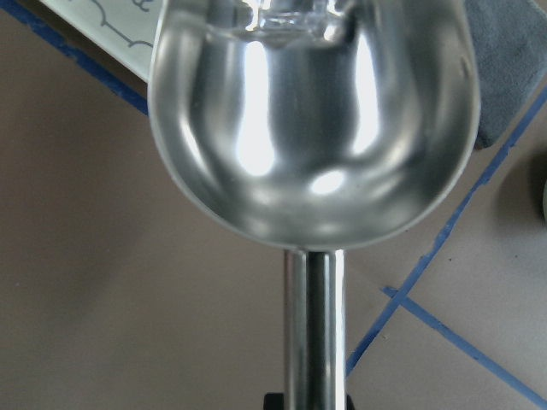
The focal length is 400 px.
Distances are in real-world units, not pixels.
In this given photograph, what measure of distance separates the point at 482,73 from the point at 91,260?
14.18 inches

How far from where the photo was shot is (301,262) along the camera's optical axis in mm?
113

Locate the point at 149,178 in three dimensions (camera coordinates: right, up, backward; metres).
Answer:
(-0.096, 0.019, -0.306)

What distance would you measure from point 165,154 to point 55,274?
0.22m

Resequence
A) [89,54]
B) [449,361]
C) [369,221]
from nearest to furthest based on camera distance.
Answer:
[369,221] → [89,54] → [449,361]

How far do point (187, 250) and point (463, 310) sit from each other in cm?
26.7

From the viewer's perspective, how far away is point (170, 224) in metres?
0.31

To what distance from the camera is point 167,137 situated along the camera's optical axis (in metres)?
0.13

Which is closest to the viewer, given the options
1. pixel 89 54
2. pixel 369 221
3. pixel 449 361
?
pixel 369 221

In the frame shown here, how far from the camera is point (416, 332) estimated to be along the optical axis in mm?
372

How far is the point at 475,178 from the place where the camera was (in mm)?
368

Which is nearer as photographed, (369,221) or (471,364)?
(369,221)

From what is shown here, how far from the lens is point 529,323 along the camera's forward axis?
0.40 m

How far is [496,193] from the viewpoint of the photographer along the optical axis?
374 millimetres

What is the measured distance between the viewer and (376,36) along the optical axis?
14.1cm

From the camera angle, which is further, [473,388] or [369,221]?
[473,388]

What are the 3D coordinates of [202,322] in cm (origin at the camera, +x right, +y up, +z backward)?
(-5.9, -9.8, -32.7)

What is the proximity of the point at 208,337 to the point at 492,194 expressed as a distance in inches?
11.45

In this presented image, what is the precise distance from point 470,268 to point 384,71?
0.982 ft

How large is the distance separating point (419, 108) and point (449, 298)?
0.29 m

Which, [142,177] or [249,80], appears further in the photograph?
[142,177]

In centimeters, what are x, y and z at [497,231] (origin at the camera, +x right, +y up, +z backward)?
(21.3, -2.7, -37.9)

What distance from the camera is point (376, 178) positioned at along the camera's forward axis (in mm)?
135
